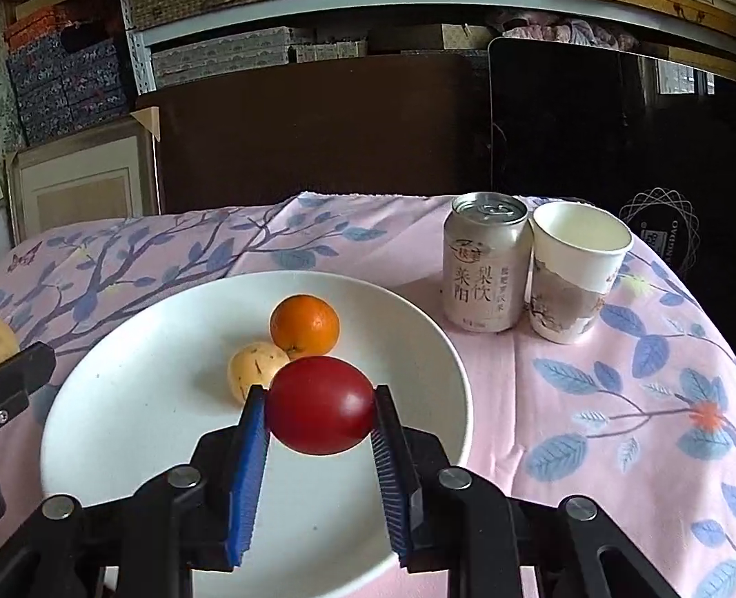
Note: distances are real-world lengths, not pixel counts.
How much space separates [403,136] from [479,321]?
790 millimetres

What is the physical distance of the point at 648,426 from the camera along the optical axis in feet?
0.698

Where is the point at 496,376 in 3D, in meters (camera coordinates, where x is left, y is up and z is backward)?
(-0.087, -0.051, -0.273)

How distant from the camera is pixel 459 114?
93.8cm

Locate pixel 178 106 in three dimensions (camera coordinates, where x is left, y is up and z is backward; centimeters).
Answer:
(49.9, 52.1, -97.7)

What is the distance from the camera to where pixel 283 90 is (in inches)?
37.34

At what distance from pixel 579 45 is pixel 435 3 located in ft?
1.161

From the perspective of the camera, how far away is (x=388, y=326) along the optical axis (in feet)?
0.944

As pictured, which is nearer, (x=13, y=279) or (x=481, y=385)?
(x=481, y=385)

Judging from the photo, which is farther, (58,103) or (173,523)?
(58,103)

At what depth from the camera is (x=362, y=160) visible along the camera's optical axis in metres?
1.017

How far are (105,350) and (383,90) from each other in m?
0.885

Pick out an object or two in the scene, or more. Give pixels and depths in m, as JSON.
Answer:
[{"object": "small pale yellow fruit", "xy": [253, 370], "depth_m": 0.239}, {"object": "paper cup", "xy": [577, 270], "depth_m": 0.248}, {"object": "red tomato", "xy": [320, 407], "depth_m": 0.105}, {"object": "white plate", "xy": [98, 442], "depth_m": 0.219}, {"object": "drink can", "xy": [488, 263], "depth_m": 0.274}, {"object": "pink flowered cloth", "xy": [629, 407], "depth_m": 0.228}]

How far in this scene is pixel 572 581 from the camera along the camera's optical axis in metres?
0.051

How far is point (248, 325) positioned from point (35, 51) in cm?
145.7

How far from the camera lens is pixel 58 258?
1.465 feet

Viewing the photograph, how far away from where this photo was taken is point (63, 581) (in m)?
0.040

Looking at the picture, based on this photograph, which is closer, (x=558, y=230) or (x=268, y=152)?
(x=558, y=230)
